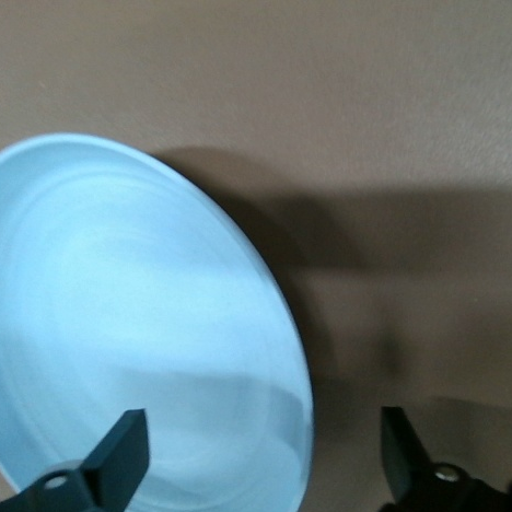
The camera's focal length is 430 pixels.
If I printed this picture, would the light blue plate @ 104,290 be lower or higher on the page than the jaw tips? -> higher
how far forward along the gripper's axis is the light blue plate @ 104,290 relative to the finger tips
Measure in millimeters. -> 44
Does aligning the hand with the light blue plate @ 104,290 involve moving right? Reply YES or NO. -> NO
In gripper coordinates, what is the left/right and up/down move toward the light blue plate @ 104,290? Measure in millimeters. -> left: 79 and up: 43
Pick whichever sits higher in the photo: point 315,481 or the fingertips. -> the fingertips
